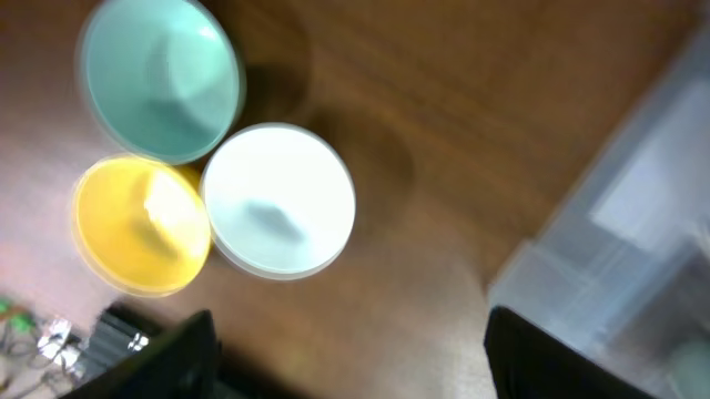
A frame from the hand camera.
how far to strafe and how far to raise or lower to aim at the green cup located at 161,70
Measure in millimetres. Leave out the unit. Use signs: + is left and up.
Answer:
164, 38
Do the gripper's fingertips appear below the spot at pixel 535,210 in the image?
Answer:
yes
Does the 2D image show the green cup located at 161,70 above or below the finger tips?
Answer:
above
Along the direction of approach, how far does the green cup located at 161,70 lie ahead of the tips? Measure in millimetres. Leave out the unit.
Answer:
247
